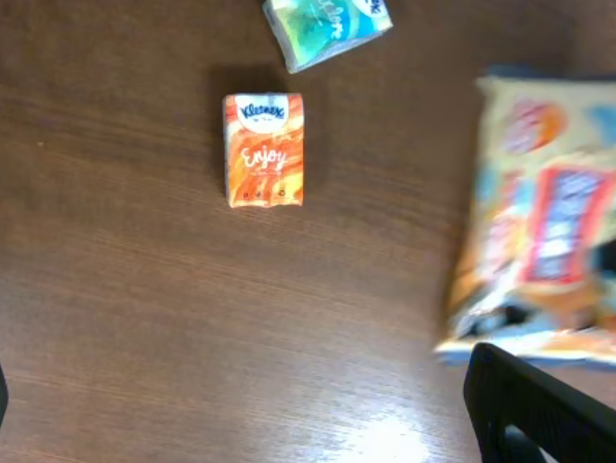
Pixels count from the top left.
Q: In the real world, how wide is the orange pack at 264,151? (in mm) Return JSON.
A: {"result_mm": 52}
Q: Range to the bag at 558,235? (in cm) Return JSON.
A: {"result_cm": 36.6}
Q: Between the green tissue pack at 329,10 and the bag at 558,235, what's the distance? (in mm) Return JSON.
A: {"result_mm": 251}
